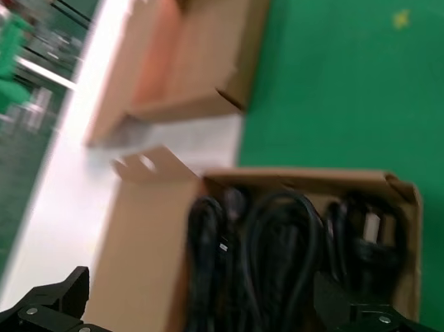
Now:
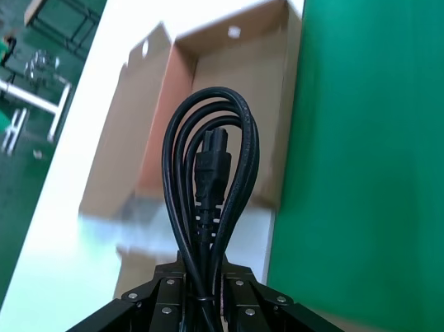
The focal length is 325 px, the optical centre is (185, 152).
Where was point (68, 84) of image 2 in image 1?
hidden
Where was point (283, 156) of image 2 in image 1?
[251, 64]
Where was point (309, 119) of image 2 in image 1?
[276, 32]
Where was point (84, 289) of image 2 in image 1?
[89, 207]
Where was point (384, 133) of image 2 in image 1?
[334, 31]
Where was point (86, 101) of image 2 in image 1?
[95, 54]
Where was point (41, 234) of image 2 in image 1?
[55, 172]
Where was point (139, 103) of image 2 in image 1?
[135, 39]
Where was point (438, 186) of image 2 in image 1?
[371, 66]
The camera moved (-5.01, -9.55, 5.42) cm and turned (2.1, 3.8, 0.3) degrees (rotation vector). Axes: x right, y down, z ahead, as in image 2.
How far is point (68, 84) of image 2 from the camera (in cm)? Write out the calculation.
Same point in image 1: hidden, so can't triangulate
Depth by eye ≈ 304.4 cm
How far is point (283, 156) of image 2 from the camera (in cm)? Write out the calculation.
Same point in image 1: (251, 64)
Lens distortion: small
Corrected for the turn = (251, 64) rotated by (-2.1, -3.8, -0.3) degrees = (228, 77)
Shift in y = 77 − 156 = -79 px
Pixels from centre = 77 − 152 = -75 px
Depth = (focal length × move down − pixels from centre × move ahead) / shift = (325 × (-9.55) − (-75) × 5.42) / (-79) = (-3103.75 − (-406.5)) / (-79) = -2697.25 / (-79) = 34.1 cm
